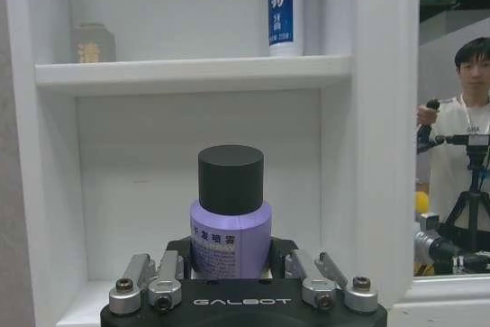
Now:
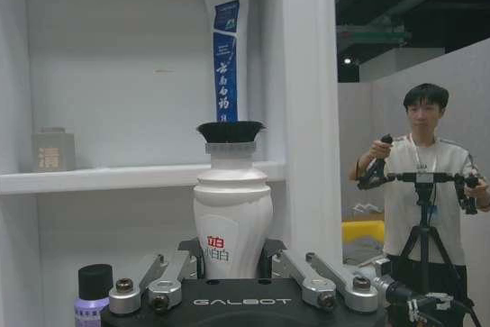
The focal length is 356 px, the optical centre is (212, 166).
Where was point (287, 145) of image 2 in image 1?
[355, 31]
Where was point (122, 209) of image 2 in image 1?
[164, 124]
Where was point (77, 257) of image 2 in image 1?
[117, 174]
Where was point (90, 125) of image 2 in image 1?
[131, 32]
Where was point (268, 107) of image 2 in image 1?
[329, 3]
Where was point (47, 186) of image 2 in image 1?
[88, 79]
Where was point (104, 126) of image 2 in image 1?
[145, 33]
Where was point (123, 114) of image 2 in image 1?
[166, 20]
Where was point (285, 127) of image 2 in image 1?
[352, 12]
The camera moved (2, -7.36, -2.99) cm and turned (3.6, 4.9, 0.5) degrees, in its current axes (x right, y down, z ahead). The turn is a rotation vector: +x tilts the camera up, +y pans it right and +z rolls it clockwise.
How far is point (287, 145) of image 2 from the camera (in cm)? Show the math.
Same point in image 1: (355, 31)
Lens distortion: small
Corrected for the turn = (355, 31) rotated by (-3.6, -4.9, -0.5) degrees = (317, 59)
Parallax in y = 59 − 145 = -86 px
Pixels from centre = 59 − 166 = -107 px
Depth = (focal length × move down − pixels from centre × move ahead) / parallax = (356 × (-7.36) − (-107) × (-2.99)) / (-86) = (-2620.16 − 319.93) / (-86) = -2940.09 / (-86) = 34.2 cm
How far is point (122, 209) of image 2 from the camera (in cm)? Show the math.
Same point in image 1: (164, 124)
Lens distortion: small
Corrected for the turn = (164, 124) rotated by (-3.6, -4.9, -0.5) degrees = (133, 147)
Parallax in y = 147 − 209 = -62 px
Pixels from centre = 147 − 166 = -19 px
Depth = (focal length × move down − pixels from centre × move ahead) / parallax = (356 × (-7.36) − (-19) × (-2.99)) / (-62) = (-2620.16 − 56.81) / (-62) = -2676.97 / (-62) = 43.2 cm
